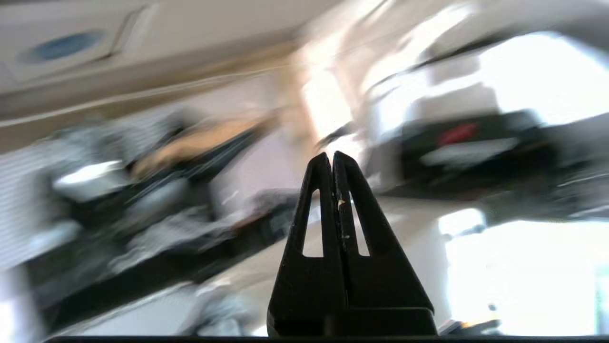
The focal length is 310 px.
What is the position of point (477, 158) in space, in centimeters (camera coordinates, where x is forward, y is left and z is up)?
(50.1, -27.9, 2.3)

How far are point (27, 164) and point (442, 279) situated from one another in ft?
2.772

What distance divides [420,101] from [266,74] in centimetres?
66.6

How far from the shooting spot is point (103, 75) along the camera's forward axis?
676mm

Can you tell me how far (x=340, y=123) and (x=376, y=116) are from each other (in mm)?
432

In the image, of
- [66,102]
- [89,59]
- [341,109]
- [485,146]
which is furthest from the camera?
[341,109]

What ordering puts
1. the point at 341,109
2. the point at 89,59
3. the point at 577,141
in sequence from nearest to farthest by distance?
the point at 577,141
the point at 89,59
the point at 341,109

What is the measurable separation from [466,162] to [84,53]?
2.236 ft

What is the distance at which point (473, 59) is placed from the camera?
1.419 ft

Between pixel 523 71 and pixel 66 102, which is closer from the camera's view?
pixel 523 71

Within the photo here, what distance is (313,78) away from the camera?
1.042m

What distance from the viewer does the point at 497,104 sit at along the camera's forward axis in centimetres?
43.9

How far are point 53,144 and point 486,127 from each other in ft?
2.857

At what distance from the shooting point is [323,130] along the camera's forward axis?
1111mm

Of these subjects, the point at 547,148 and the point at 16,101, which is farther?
the point at 16,101

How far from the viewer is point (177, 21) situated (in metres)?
0.521

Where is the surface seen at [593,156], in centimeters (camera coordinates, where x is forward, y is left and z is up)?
(38.7, -36.4, 2.1)

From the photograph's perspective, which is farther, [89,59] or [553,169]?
[89,59]

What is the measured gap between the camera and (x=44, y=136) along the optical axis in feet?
2.187

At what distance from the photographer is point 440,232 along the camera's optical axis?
1.105 feet

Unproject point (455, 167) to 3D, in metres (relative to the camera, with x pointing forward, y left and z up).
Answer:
(0.536, -0.259, 0.009)

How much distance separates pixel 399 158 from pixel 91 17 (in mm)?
543

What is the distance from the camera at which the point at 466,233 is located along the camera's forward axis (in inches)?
13.79
